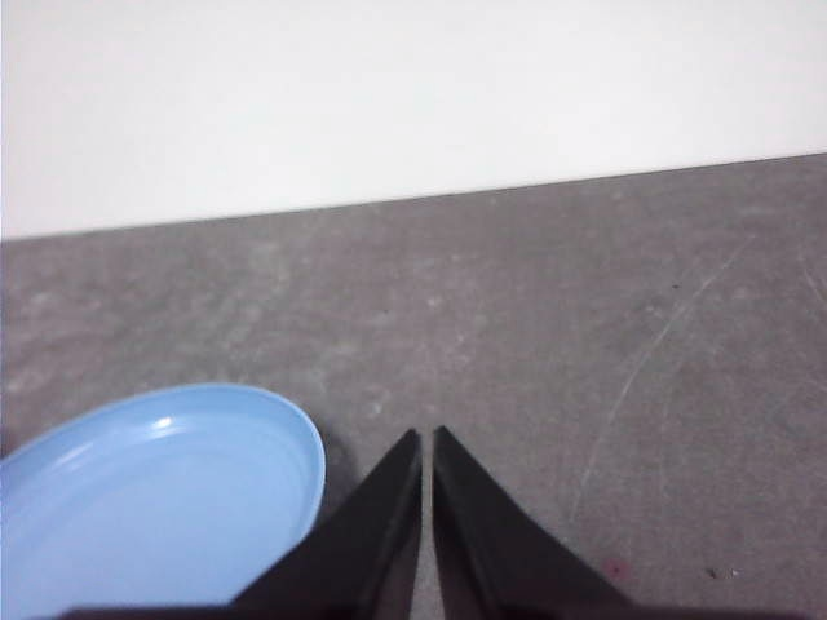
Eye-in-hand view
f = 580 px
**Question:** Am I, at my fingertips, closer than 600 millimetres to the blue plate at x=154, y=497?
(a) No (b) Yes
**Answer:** (b)

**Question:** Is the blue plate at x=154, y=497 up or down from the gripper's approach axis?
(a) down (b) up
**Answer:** (a)

